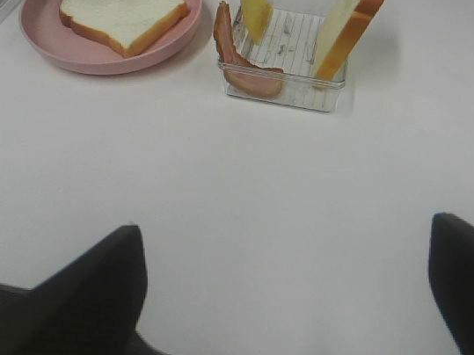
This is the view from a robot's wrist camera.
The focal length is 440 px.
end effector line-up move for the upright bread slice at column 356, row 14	right 7.9cm; up 3.0cm
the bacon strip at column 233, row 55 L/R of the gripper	left
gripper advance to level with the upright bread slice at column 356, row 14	33.2cm
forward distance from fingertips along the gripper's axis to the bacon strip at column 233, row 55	36.3cm
